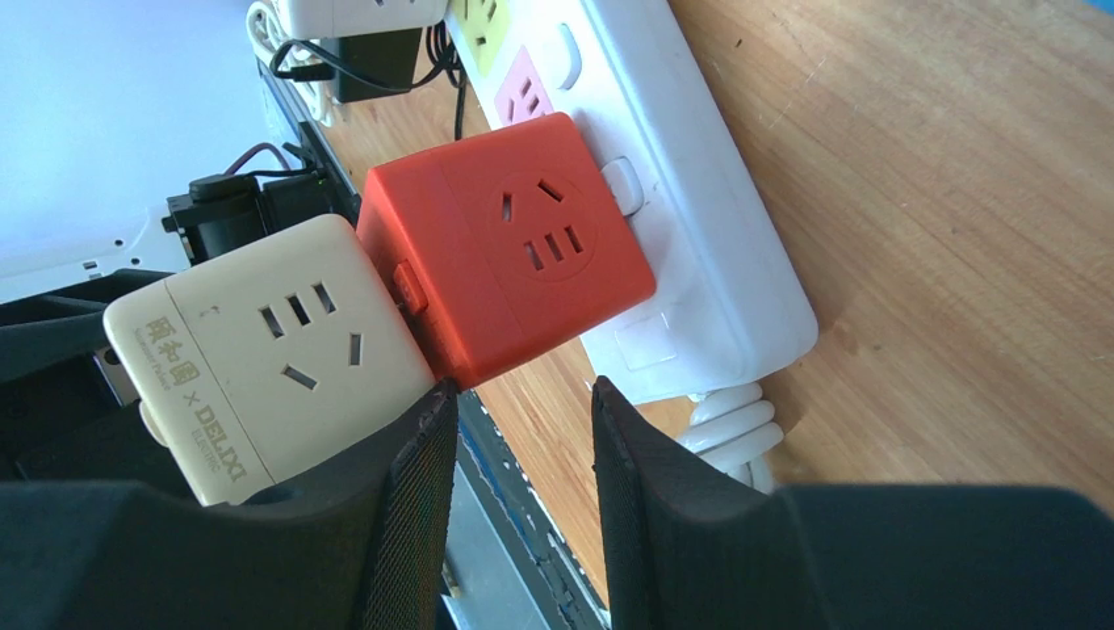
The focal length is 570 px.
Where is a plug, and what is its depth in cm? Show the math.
Pixel: (497, 239)
Edges: (394, 294), (605, 184)
Size in the image = √((605 − 394)² + (294 − 184)²) = 238 px
Physical size ≈ 6.5 cm
Distance = focal length × physical size / size in the image = 570 × 6.5 / 238 = 15.6 cm
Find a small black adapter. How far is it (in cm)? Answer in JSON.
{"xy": [381, 53], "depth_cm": 22.1}
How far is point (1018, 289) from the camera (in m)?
0.112
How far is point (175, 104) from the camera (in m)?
0.724
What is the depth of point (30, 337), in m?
0.150
